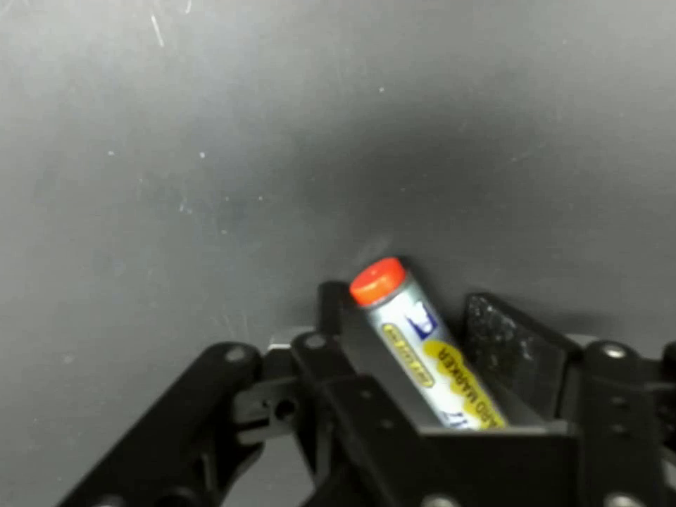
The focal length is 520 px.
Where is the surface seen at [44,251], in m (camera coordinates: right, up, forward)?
(-0.099, 0.001, 0.170)

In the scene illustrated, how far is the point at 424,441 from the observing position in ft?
0.275

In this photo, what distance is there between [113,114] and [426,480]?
134mm

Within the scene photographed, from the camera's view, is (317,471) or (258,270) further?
(258,270)

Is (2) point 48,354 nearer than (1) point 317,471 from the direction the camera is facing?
No

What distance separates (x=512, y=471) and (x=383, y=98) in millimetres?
98

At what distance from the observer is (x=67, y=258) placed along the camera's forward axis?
170mm

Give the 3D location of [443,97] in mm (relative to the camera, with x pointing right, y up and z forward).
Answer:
(29, 42, 142)

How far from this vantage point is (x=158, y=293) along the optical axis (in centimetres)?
17.1

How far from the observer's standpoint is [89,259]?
0.170m

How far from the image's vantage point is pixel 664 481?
0.247 feet

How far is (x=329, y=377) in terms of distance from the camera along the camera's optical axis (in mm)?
108

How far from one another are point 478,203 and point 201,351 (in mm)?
104

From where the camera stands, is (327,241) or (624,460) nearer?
(624,460)

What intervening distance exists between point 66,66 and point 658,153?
16.7cm

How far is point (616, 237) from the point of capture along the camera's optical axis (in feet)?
0.493

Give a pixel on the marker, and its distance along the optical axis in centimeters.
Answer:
(427, 352), 15.3 centimeters

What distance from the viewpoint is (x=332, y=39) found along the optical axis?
0.140m
